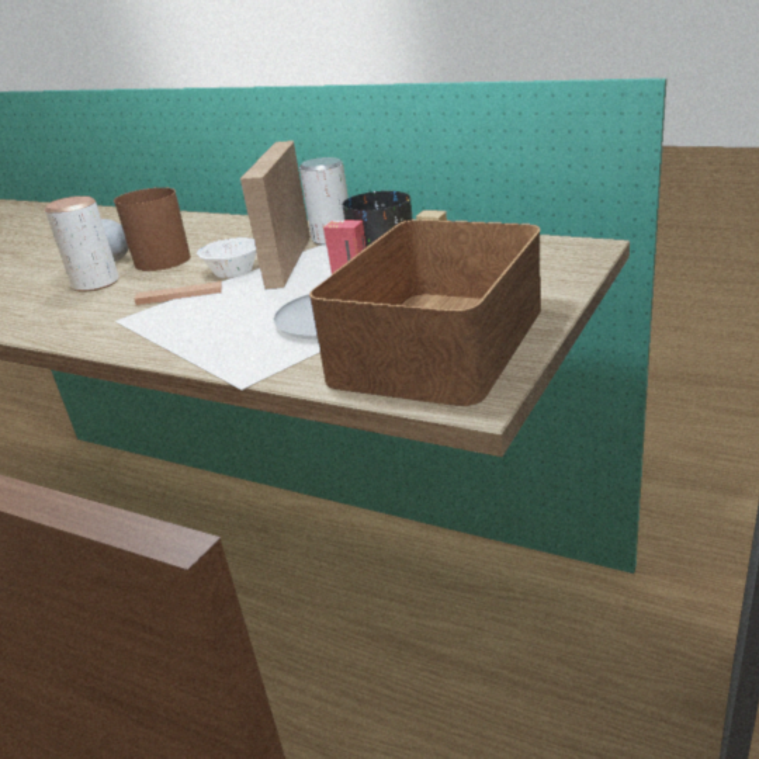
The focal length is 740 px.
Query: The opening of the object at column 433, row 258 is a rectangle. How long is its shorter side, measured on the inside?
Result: Around 0.17 meters.
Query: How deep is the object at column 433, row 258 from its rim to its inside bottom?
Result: Around 0.10 meters.
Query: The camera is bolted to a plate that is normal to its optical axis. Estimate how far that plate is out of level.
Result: Around 61 deg.
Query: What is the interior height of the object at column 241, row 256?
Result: Around 0.03 meters.
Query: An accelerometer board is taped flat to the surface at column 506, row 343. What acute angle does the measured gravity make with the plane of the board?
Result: Around 0 deg.
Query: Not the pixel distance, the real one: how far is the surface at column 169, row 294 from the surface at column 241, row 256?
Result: Around 0.11 meters.
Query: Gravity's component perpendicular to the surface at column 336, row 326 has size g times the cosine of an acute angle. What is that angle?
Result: Around 90 deg.
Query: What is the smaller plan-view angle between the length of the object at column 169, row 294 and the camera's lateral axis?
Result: Around 6 deg.
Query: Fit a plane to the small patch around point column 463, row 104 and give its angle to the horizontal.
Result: Around 90 deg.
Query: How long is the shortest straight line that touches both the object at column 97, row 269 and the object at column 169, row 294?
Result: Around 0.09 meters.
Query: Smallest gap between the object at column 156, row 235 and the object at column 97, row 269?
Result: Around 0.03 meters.
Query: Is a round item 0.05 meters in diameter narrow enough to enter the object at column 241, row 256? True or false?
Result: True.
